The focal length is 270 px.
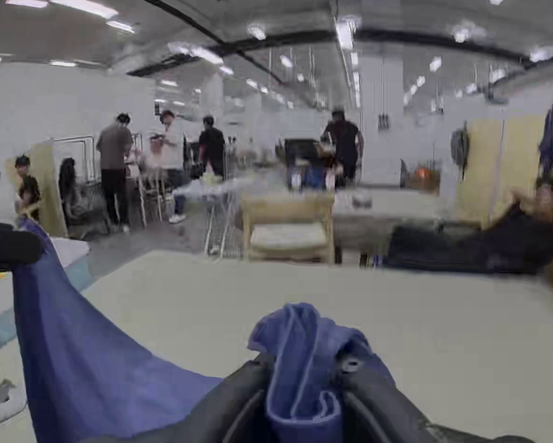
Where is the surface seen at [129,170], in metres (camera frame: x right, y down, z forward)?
(-2.130, -0.739, 3.500)

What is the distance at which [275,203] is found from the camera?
55.07 inches

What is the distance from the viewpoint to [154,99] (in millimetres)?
6415

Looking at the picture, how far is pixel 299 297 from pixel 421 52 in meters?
7.567

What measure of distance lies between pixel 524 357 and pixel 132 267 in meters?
1.562

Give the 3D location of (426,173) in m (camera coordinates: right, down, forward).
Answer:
(3.625, -1.223, 5.781)

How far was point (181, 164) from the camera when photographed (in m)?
3.818

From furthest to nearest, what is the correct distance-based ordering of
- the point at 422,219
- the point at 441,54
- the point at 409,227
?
the point at 441,54 > the point at 422,219 > the point at 409,227

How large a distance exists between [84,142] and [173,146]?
6.192ft

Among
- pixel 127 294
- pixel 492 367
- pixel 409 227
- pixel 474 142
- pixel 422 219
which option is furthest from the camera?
pixel 474 142

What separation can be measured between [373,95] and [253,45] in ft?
10.541

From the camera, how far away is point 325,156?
330.4 cm

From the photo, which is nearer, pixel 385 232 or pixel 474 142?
pixel 385 232

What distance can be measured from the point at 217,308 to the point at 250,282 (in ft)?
0.678

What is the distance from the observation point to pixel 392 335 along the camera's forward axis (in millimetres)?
669

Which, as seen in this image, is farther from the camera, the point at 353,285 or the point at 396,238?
the point at 396,238

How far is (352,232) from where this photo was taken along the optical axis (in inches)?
79.82

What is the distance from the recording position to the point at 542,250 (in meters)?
0.835

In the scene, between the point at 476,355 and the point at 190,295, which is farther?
the point at 190,295

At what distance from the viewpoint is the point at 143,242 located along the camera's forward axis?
3115mm

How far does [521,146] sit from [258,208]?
6.698 feet

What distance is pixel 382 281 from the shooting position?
968mm

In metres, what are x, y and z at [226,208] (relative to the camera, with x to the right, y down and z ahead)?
(-0.420, -0.110, 2.206)
